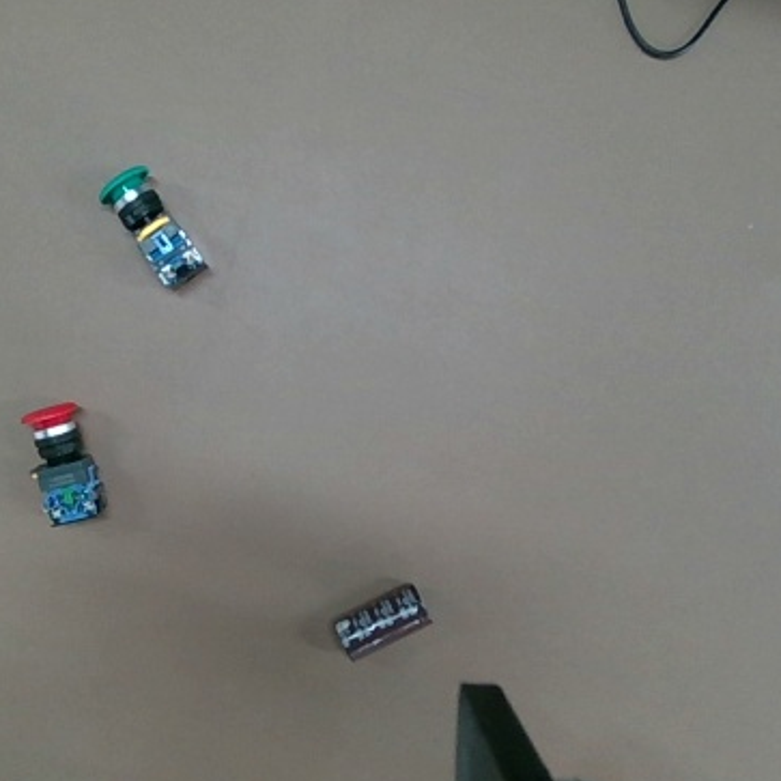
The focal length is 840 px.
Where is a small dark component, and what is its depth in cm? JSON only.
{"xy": [392, 614], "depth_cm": 55.8}
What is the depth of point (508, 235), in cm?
56.5
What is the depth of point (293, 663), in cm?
58.5
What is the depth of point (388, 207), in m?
0.566
